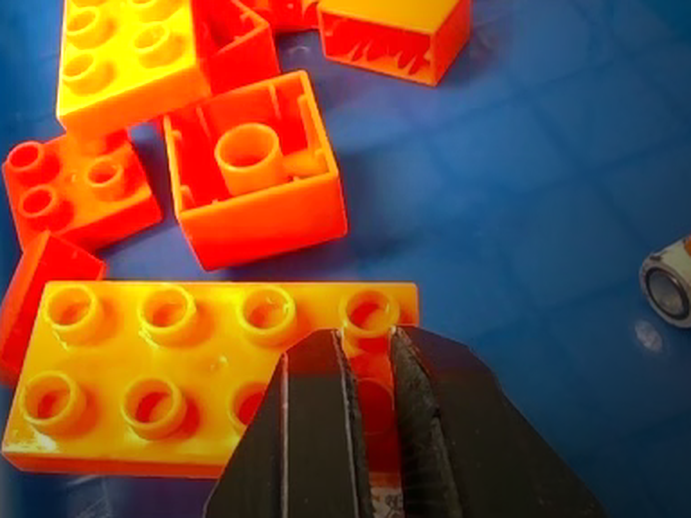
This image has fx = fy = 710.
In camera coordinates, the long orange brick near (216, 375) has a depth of 10.4 centimeters.
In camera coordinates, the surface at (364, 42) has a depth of 17.5 centimeters.
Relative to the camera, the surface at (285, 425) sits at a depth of 7.4 centimeters.
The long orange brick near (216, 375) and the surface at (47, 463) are 2.9 centimeters apart.
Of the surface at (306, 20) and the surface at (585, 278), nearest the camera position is the surface at (585, 278).
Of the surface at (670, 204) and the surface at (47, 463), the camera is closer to the surface at (47, 463).
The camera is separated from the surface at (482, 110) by 16.7 centimeters.
